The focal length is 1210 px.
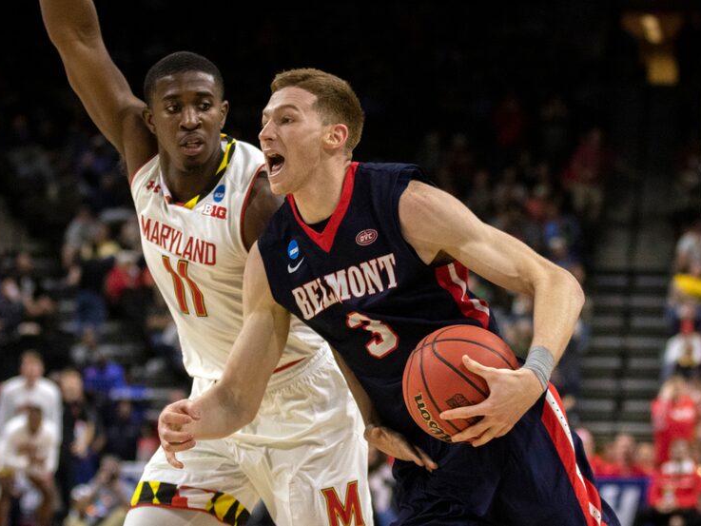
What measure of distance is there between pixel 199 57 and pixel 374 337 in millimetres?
1416

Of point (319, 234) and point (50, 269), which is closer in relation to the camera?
point (319, 234)

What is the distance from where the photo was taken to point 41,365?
12.8m

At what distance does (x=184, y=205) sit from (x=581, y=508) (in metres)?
1.90

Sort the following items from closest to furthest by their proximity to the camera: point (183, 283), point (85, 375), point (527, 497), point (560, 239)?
point (527, 497) → point (183, 283) → point (85, 375) → point (560, 239)

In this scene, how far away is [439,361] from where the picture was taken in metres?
3.72

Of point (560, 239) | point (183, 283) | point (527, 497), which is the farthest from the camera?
point (560, 239)

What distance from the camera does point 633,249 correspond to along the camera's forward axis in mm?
18481

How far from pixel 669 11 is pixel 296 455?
15096 mm

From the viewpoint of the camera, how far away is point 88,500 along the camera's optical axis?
11.7 m

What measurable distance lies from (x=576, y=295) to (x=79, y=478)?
383 inches

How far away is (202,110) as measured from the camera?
468 cm

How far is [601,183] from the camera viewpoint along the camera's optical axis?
18.8 metres

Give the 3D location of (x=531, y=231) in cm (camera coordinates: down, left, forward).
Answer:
(-44, -254, 1710)

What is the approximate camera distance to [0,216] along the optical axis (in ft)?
60.2

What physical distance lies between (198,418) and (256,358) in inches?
11.8

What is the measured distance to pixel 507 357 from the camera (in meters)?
3.78

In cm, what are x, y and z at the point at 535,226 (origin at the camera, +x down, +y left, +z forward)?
(-51, -263, 1721)

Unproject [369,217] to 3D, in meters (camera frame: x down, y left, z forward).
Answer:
(-0.15, -0.06, 4.09)

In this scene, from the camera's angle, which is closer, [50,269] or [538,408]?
[538,408]

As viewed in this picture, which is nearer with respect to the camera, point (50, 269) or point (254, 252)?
point (254, 252)

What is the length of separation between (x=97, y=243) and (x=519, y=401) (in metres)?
13.5

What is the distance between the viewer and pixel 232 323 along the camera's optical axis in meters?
4.76
